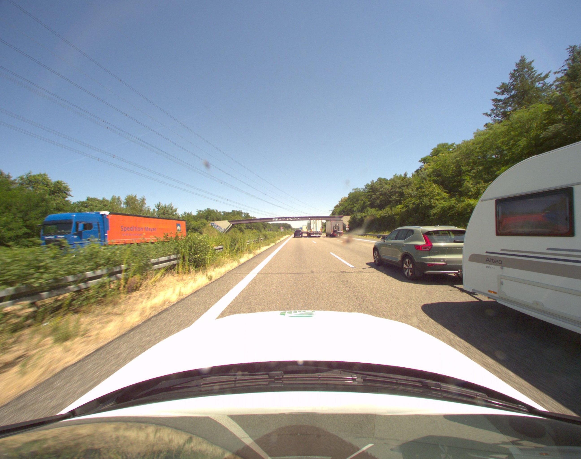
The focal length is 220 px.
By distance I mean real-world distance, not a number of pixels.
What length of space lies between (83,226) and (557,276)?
27.1 meters

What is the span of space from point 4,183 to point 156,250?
1413 inches

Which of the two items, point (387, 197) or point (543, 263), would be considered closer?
point (543, 263)

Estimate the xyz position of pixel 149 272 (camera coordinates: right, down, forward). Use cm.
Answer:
(-380, 115, 568)

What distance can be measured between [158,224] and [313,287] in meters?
26.2

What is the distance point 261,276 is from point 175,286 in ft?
8.14

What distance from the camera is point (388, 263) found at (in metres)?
8.12

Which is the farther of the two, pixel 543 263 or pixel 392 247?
pixel 392 247

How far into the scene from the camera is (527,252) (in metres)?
2.99

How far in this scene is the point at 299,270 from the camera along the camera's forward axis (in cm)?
832

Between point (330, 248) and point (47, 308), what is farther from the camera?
point (330, 248)

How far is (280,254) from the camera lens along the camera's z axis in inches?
558

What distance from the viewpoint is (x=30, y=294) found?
3315 mm

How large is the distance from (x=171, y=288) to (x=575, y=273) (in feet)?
23.7

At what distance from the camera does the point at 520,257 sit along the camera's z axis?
10.1ft

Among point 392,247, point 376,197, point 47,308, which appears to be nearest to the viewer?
point 47,308

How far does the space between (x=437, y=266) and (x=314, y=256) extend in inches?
303

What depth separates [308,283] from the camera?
20.0 ft

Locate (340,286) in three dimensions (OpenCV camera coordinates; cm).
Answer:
(123, 155, 585)

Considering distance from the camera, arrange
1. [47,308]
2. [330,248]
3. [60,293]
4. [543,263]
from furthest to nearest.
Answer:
1. [330,248]
2. [47,308]
3. [60,293]
4. [543,263]

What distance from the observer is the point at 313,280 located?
655cm

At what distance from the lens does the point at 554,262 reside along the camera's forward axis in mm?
2651

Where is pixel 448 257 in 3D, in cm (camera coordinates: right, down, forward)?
(354, 65, 499)
